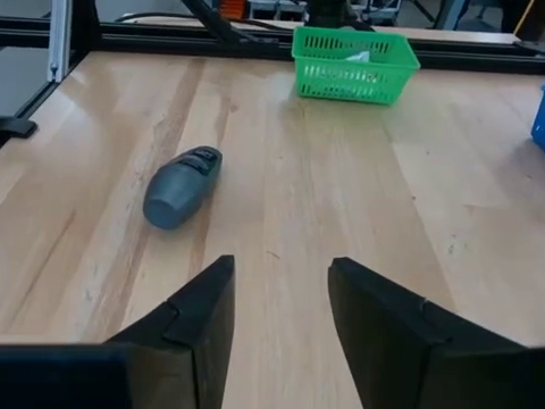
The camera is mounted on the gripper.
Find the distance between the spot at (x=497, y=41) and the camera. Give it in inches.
25.0 inches
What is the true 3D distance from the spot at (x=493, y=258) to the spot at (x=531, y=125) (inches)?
9.9 inches
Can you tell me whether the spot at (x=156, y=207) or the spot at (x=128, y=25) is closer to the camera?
the spot at (x=156, y=207)
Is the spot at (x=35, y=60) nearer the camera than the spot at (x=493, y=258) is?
no
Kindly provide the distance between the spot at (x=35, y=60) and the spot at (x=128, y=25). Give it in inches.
5.9 inches
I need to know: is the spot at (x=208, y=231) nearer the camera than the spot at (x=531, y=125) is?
yes
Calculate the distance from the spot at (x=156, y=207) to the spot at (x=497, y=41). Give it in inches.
25.4 inches
